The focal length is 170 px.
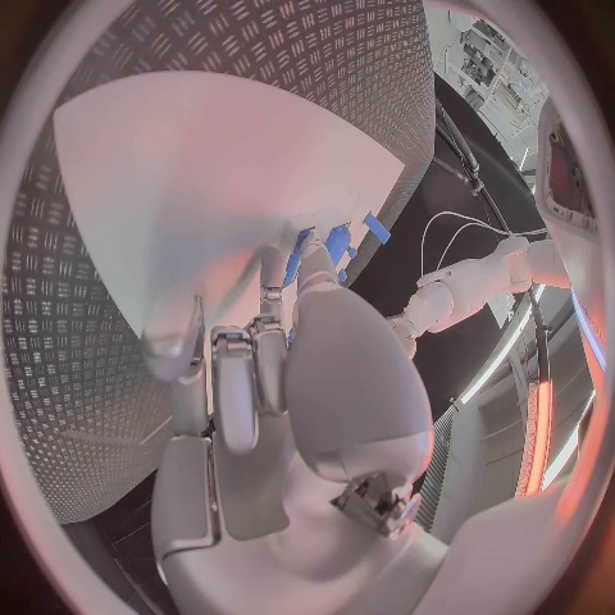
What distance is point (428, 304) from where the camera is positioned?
1.064ft

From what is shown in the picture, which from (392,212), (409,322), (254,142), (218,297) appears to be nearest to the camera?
(254,142)

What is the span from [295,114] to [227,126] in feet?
0.120

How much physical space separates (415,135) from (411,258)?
590mm

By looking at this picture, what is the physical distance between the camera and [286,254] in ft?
0.440

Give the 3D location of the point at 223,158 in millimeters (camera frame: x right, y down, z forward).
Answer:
(-32, -50, 57)

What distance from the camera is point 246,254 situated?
10.8 centimetres

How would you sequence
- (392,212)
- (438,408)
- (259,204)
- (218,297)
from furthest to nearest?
(438,408), (392,212), (218,297), (259,204)

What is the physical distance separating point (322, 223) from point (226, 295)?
89 mm

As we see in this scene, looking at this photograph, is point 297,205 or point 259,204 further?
point 297,205

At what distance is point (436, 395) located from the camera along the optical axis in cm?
86.4

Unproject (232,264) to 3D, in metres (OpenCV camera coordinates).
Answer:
(-0.044, -0.022, 0.104)

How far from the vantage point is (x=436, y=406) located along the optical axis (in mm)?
870

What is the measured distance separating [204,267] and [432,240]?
86.6 centimetres

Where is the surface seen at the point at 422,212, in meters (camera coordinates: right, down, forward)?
(0.539, -0.337, 0.608)

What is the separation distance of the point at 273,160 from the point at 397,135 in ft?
0.608

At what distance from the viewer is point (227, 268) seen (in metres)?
0.102

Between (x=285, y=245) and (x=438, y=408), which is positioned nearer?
(x=285, y=245)

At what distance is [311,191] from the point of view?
0.115 m

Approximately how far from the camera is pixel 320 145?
0.297 feet

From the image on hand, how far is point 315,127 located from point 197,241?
0.082 meters

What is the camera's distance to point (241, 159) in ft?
0.209

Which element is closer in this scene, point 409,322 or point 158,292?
point 158,292
